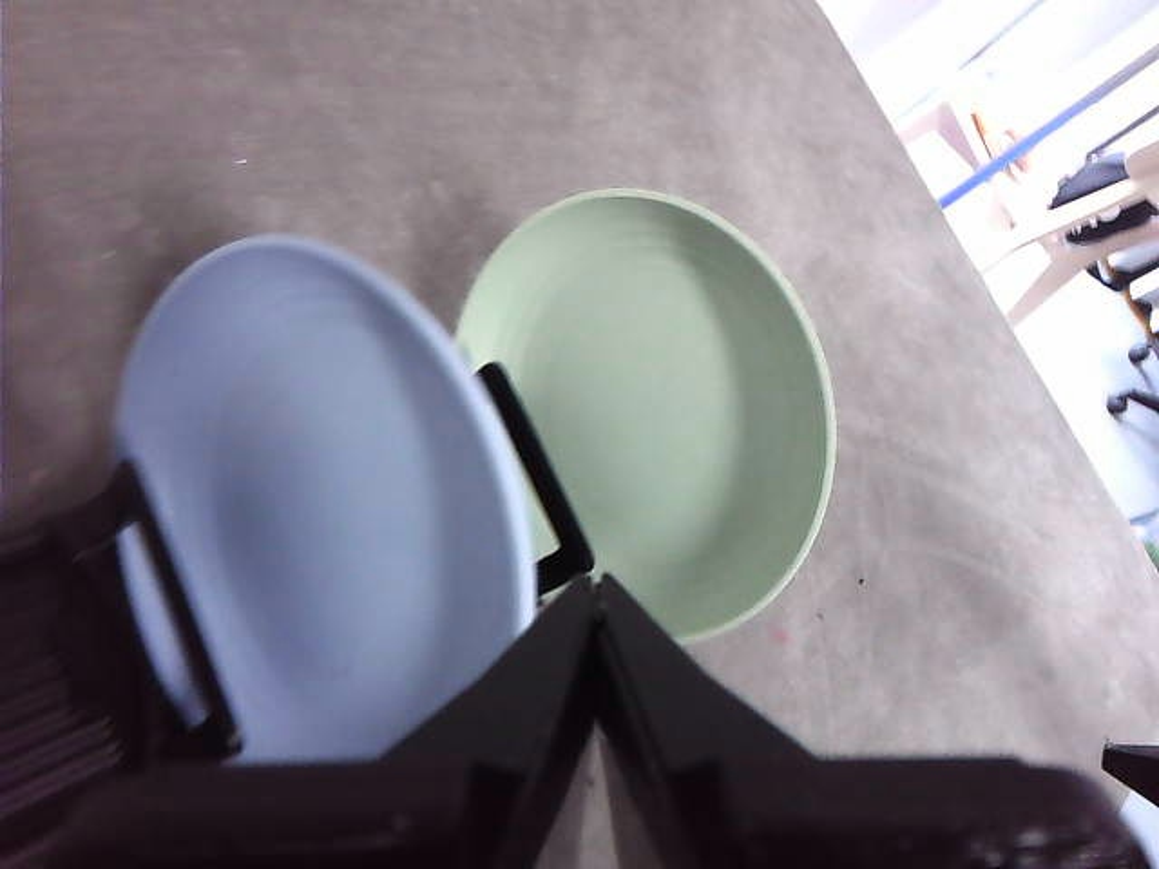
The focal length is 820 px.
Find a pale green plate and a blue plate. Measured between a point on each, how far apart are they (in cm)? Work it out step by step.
Pale green plate: pixel (670, 408), depth: about 37.3 cm
Blue plate: pixel (310, 491), depth: about 30.1 cm
Offset across the image: about 14.2 cm
Depth offset = 37.3 - 30.1 = 7.2 cm
Straight-line distance = sqrt(offset across the image^2 + depth offset^2) = sqrt(14.2^2 + 7.2^2) = 15.9 cm
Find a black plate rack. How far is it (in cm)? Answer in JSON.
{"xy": [540, 469], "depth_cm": 38.1}
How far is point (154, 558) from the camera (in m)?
0.289
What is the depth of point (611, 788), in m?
0.111
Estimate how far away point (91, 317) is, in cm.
38.0
